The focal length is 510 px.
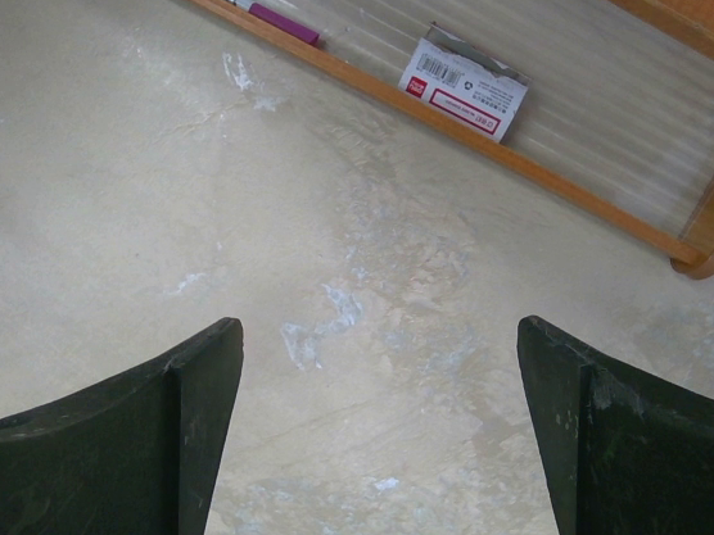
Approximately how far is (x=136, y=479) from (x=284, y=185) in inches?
9.84

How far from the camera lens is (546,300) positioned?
323mm

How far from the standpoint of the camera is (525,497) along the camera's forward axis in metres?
0.337

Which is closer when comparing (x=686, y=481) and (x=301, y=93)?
(x=686, y=481)

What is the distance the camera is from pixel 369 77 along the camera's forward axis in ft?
0.936

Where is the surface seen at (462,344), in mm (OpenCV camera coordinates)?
(70, 51, 328)

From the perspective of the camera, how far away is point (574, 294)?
32.2 cm

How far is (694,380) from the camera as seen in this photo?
0.325m

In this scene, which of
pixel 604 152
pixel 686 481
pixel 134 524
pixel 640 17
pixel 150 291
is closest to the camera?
pixel 686 481

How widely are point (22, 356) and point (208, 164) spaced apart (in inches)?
6.99

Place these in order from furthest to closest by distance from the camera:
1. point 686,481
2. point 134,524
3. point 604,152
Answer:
point 604,152
point 134,524
point 686,481

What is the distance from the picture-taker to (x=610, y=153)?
0.310 metres

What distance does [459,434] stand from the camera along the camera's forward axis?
334mm

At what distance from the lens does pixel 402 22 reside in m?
0.307

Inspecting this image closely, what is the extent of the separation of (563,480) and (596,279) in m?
0.240

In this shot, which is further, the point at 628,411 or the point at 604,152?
the point at 604,152

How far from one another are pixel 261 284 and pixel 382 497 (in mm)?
166

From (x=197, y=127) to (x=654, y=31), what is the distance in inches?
11.44

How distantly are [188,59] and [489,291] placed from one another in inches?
9.40

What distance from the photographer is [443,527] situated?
34.2cm

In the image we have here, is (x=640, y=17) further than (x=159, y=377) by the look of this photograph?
Yes

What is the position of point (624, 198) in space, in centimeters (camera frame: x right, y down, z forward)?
(17.1, -4.4, 31.3)

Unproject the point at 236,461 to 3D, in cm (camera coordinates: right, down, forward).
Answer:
(-8.1, 13.1, 34.2)
